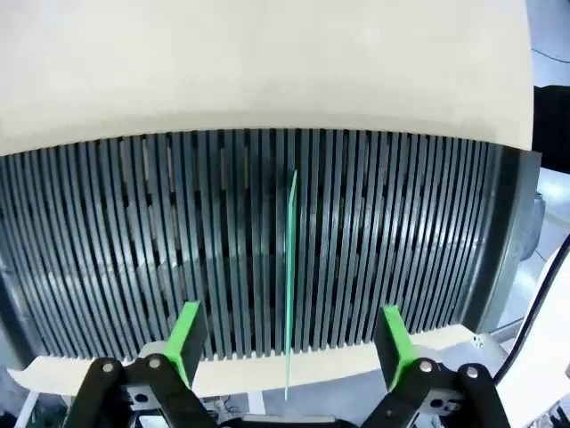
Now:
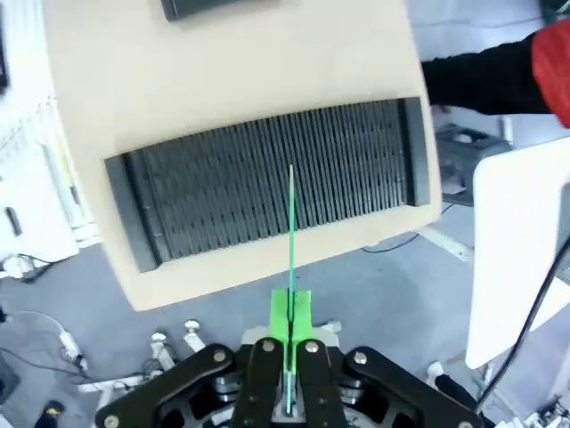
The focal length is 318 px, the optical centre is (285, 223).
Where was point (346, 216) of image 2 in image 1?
[364, 337]
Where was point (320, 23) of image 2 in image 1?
out of view
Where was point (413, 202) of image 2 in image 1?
[475, 325]
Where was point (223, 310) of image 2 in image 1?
hidden
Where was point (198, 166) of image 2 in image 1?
[84, 213]
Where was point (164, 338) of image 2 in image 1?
hidden
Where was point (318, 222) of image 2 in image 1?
[311, 343]
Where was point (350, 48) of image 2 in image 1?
[442, 24]
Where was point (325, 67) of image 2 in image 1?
[392, 45]
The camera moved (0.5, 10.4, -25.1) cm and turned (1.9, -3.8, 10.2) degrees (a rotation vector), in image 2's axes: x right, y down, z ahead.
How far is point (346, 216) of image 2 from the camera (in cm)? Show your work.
In image 1: (364, 337)
Lens distortion: too large to triangulate
Depth by eye ~ 50.3 cm
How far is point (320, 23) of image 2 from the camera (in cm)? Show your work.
In image 1: out of view, so can't triangulate
Depth by eye ~ 42.4 cm
